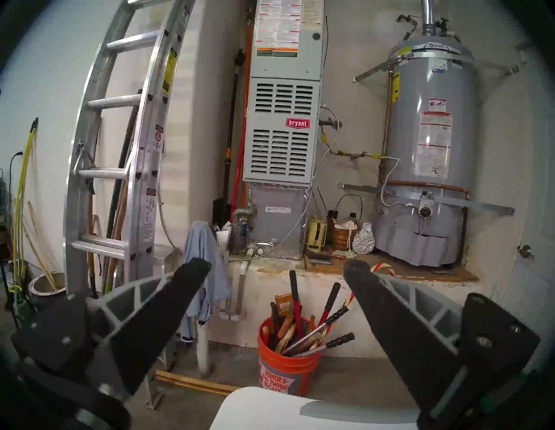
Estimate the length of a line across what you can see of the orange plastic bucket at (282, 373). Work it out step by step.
Actual span ≈ 26.4 cm
Edge pixels: (258, 349), (313, 370)
Span in the image = √((313 - 258)² + (370 - 349)²) = 59 px
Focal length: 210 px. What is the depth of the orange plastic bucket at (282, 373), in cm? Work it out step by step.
Distance from the camera = focal length · actual span / span in the image = 210 · 26.4 / 59 = 94.0 cm
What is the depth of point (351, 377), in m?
1.087
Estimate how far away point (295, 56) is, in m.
0.935
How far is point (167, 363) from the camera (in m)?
1.018
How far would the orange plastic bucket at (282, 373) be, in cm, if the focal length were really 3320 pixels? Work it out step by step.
Distance from the camera = focal length · actual span / span in the image = 3320 · 26.4 / 59 = 1485.6 cm
